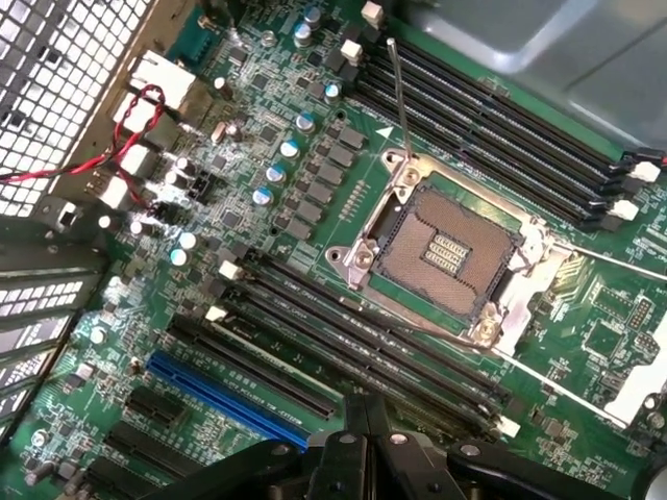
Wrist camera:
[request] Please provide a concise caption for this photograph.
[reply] A black gripper is positioned over a green computer motherboard with an exposed processor socket.
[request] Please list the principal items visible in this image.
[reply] A green motherboard, an open processor socket, black memory slots, black expansion slots, a blue expansion slot, red and black wires, metal casing and a black gripper are visible.
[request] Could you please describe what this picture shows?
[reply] The picture shows the interior of a computer case, where a green motherboard with an empty processor socket and rows of slots is seen from above, with a black gripper at the bottom edge.
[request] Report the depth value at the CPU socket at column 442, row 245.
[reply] 8.1 inches
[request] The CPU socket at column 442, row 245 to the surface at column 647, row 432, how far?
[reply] 5.6 inches
